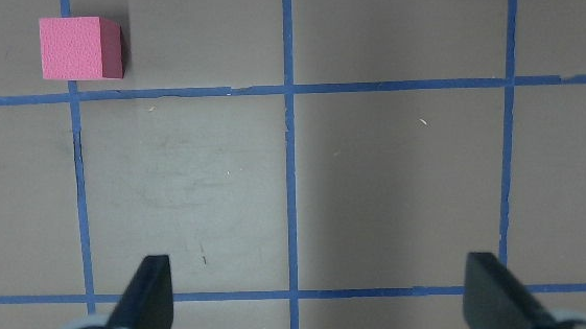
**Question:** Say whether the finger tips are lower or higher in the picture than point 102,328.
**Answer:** higher

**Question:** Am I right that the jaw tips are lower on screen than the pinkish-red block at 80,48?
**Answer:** yes

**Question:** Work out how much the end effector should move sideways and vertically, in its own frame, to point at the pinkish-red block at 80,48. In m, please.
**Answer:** left 0.214 metres; up 0.064 metres

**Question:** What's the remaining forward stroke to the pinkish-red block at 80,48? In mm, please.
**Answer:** 330 millimetres

